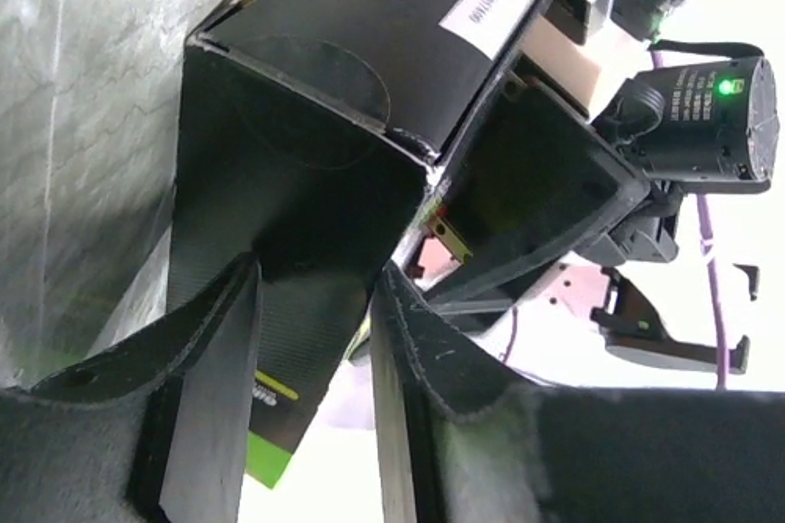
* **fingertip advance needed to reach the dark box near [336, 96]:** 0.5 cm.
* **sideways offset of the dark box from fingertips:** Right 0.5 cm.
